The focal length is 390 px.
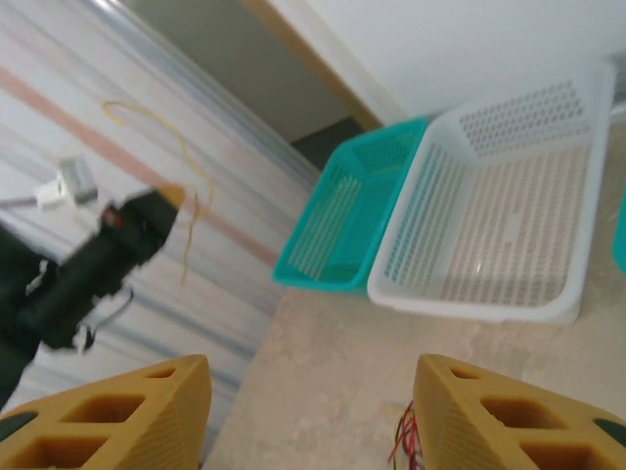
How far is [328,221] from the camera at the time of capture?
33.01 inches

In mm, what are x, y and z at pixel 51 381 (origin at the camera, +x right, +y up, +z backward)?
(-472, -270, -694)

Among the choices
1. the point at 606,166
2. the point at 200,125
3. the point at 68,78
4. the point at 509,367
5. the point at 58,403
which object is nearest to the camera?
the point at 58,403

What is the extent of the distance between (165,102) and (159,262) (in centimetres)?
34.9

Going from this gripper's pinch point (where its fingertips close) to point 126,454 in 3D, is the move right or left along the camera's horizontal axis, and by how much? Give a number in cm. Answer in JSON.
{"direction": "left", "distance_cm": 2.7}

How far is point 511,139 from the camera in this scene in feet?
1.952

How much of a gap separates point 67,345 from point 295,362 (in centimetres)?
44.7

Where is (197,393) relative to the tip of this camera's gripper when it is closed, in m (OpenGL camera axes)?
(-0.025, 0.000, 0.013)

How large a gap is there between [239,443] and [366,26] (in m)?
0.799

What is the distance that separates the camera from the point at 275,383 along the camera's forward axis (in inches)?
29.54

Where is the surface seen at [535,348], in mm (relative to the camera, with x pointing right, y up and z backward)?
(257, -132, -437)

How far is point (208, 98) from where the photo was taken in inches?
34.88

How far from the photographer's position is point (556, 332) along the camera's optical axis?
43.0 cm

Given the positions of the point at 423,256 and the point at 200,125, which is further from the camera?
the point at 200,125

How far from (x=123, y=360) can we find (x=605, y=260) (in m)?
0.812

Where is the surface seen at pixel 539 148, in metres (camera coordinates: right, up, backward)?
(0.342, 0.126, -0.572)

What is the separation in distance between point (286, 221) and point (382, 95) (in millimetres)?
391

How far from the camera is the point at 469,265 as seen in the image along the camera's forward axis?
0.558 meters

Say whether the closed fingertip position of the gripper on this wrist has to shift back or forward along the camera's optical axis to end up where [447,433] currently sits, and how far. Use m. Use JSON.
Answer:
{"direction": "back", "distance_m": 0.026}

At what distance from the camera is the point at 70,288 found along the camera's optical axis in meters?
0.364

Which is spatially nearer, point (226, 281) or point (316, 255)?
point (316, 255)

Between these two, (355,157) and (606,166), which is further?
(355,157)

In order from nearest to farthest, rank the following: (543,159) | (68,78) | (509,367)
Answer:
(509,367) → (543,159) → (68,78)

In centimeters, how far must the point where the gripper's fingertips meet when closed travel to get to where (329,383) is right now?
59.3

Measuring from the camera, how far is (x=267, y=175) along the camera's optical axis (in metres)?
0.978

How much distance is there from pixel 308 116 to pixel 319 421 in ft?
9.120

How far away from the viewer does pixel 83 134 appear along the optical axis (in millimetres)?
747
